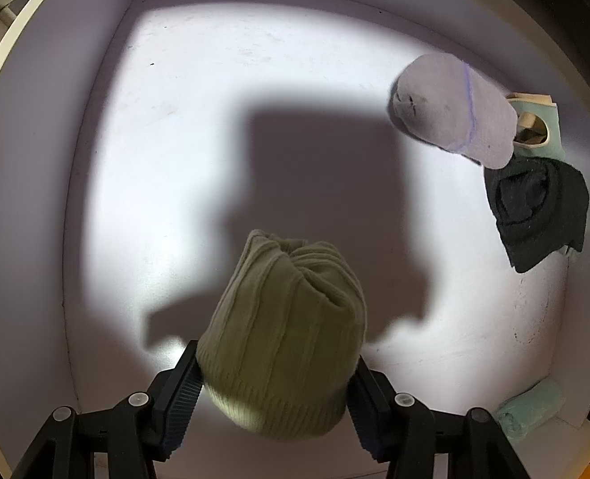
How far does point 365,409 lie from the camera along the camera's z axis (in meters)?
0.073

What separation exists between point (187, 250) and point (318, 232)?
0.060m

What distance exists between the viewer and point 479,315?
15.0cm

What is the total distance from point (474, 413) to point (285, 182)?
0.390 ft

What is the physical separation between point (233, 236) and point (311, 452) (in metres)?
0.139

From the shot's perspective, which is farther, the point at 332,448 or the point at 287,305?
the point at 332,448

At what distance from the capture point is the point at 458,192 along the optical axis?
14.3 cm

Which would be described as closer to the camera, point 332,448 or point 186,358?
point 186,358

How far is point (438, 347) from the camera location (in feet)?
0.469

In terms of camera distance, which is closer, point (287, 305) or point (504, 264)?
point (287, 305)

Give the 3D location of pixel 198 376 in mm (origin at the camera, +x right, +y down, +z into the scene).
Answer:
(-36, 51, 89)

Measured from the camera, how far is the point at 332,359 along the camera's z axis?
0.268ft

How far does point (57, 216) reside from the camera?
0.095 meters

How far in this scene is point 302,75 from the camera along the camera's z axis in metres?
0.125

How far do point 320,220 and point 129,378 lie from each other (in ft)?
0.414

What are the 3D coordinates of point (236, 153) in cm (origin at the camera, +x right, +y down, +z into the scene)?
(-2.6, -4.0, 11.9)

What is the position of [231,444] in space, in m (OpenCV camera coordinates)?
(-0.035, 0.119, 0.124)

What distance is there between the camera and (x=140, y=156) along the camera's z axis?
0.111 metres

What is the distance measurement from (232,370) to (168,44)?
16.2cm

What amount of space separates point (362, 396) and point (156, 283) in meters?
0.099

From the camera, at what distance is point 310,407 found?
0.257 ft
